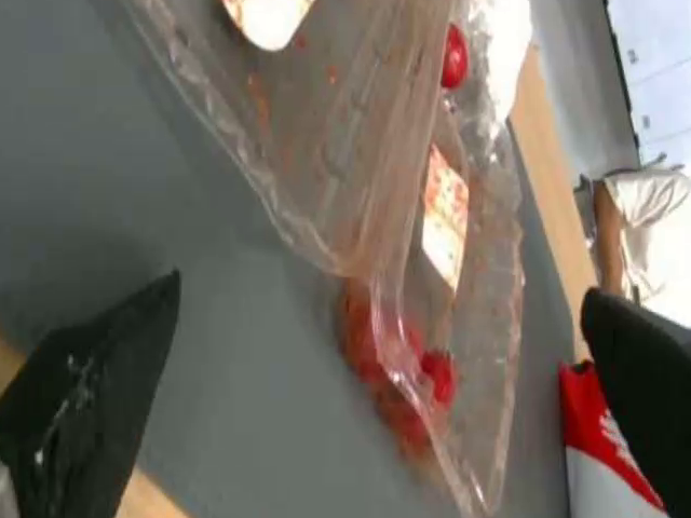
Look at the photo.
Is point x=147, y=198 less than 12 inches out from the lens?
yes
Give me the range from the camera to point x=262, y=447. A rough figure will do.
Seen from the camera, point x=262, y=447 lies at a depth of 6 inches.
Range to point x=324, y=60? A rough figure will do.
The camera is separated from point x=324, y=60 by 8 inches.
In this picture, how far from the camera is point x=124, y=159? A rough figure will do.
Point x=124, y=159 has a depth from the camera of 5 inches.
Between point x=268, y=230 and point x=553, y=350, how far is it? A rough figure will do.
Between point x=553, y=350 and point x=268, y=230, the distance is 15 inches.
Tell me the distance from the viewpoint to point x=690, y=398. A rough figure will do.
From the lens, point x=690, y=398 is about 4 inches away.
